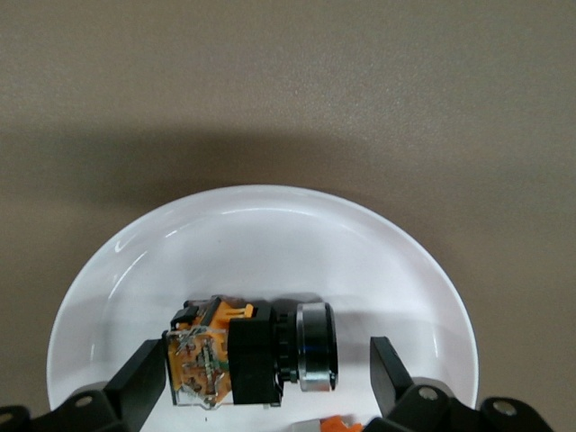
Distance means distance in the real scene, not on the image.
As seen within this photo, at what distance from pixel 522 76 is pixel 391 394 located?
136 mm

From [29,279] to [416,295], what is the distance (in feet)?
0.571

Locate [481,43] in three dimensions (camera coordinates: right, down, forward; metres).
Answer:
(0.077, -0.070, 0.139)

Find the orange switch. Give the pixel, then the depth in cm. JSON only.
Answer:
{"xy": [242, 351], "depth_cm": 13.4}

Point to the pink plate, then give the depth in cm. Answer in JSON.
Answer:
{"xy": [260, 234], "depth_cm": 14.9}

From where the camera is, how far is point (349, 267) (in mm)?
153

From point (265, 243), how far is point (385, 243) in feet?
0.166

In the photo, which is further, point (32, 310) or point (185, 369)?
point (32, 310)

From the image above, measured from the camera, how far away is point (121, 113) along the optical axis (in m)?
0.141

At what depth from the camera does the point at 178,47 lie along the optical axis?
136 mm

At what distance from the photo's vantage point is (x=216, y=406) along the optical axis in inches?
5.49

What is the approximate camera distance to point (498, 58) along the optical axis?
0.460ft

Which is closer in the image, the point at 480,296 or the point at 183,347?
the point at 183,347

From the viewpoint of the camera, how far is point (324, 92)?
142 mm

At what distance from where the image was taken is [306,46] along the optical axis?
138mm

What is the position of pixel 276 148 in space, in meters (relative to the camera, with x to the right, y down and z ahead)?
(-0.006, -0.029, 0.146)

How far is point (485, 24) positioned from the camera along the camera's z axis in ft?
0.450

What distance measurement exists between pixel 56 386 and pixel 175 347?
60 millimetres
